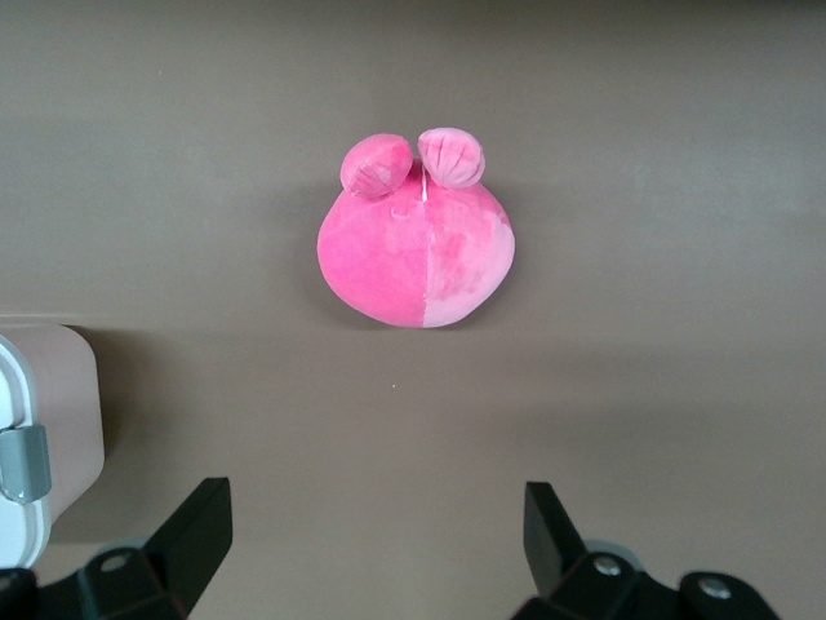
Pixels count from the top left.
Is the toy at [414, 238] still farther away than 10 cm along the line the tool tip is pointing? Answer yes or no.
Yes
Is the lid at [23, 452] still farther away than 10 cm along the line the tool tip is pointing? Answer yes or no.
Yes
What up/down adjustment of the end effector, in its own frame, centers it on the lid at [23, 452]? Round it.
In the tool frame, the vertical correction needed to align with the lid at [23, 452] is 9 cm down.
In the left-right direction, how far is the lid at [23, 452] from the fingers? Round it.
31 cm to the left, more or less.
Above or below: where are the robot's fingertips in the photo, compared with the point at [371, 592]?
The robot's fingertips appear above the point at [371, 592] in the photo.
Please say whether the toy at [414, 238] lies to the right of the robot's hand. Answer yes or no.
Yes
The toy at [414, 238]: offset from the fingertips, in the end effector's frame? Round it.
Shift 1 cm to the right, 9 cm up and 26 cm forward.
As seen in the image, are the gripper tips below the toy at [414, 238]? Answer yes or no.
Yes.
